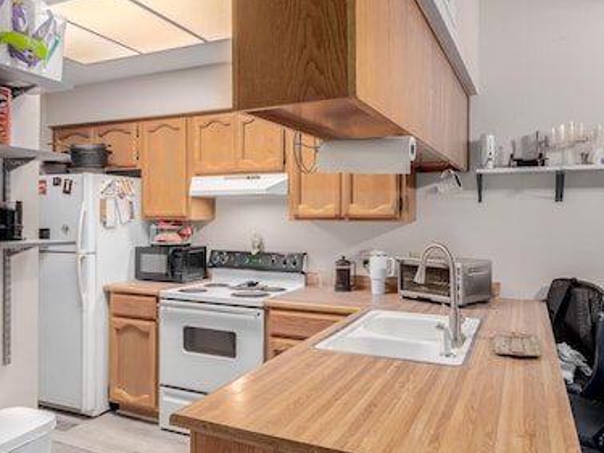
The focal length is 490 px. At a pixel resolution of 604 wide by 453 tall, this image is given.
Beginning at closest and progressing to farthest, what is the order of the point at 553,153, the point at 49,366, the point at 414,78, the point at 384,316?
1. the point at 414,78
2. the point at 384,316
3. the point at 553,153
4. the point at 49,366

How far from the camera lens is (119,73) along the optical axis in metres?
3.85

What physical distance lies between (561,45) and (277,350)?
98.4 inches

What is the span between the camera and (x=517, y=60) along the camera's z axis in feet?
10.1

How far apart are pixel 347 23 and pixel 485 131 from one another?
232 centimetres

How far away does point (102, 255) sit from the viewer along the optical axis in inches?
139

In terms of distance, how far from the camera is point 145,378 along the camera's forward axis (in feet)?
11.2

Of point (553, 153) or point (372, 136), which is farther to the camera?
point (553, 153)

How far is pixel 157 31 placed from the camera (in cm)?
302

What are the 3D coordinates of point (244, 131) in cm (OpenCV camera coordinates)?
(-43, -69, 354)

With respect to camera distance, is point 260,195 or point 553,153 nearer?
point 553,153

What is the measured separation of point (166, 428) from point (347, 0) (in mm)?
3055

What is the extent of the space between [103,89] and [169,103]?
74 cm

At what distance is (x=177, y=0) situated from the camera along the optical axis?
8.40 feet

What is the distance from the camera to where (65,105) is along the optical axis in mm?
4272

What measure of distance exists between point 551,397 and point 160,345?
2511mm

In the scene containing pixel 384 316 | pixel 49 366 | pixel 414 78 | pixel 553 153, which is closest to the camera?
pixel 414 78

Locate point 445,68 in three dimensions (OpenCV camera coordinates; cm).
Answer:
(69, -76, 239)

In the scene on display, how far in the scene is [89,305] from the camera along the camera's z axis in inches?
136

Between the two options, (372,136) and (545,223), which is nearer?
(372,136)

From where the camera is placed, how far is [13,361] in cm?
211

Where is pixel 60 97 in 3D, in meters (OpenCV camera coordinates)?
(-2.17, -1.16, 4.29)

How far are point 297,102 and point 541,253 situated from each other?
7.89ft
